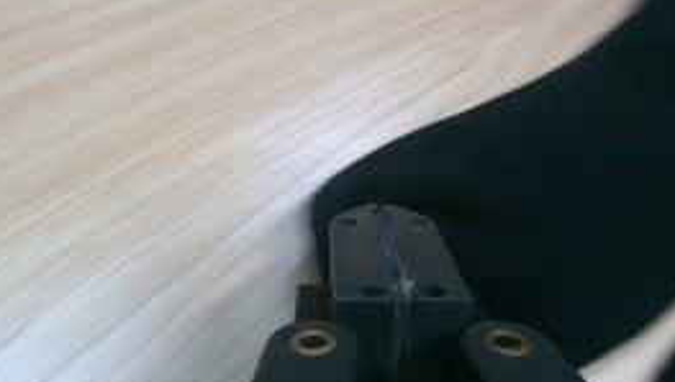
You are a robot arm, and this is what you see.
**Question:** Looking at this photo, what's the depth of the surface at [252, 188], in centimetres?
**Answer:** 15

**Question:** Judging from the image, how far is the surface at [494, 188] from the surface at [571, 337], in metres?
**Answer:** 0.05

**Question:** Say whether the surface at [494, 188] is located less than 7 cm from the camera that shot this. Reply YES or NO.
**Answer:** NO.

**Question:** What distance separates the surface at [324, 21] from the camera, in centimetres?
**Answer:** 20

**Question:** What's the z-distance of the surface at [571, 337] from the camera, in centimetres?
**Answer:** 14

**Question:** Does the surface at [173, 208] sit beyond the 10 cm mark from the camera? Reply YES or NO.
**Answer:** YES.

